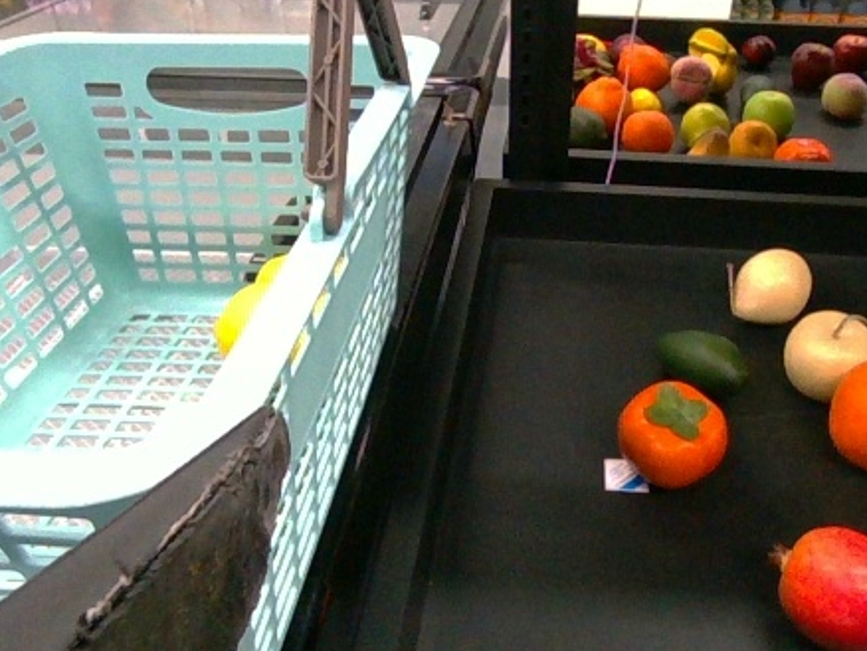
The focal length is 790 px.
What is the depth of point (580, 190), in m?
0.946
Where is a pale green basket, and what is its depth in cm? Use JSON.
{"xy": [97, 185], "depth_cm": 52.5}
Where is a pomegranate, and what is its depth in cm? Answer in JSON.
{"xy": [840, 590], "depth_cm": 48.9}
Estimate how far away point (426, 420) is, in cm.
58.8
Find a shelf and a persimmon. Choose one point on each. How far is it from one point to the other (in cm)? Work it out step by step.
Shelf: pixel (533, 323), depth ≈ 83.2 cm
Persimmon: pixel (672, 434), depth ≈ 61.6 cm
Offset across the image ≈ 12.9 cm
Depth offset = 83.2 − 61.6 = 21.6 cm
Distance = √(offset across the image² + depth offset²) = √(12.9² + 21.6²) = 25.2 cm
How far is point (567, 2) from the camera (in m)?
0.888
